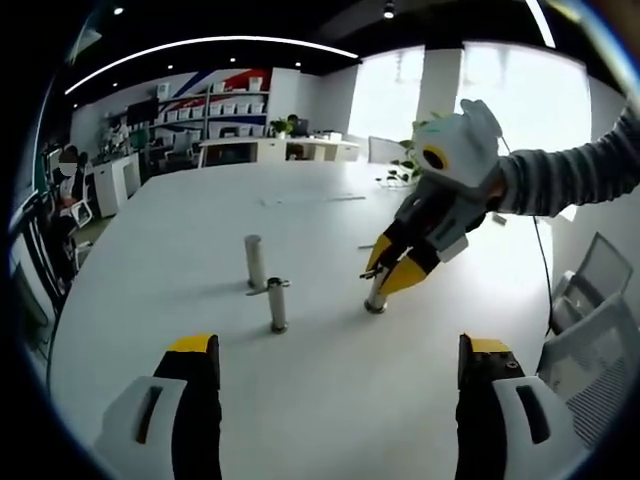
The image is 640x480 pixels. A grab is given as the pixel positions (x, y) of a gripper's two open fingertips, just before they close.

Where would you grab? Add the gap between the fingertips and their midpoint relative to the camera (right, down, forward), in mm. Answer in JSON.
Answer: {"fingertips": [[266, 325], [290, 289]], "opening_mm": 51, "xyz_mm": [-51, 57, 186]}

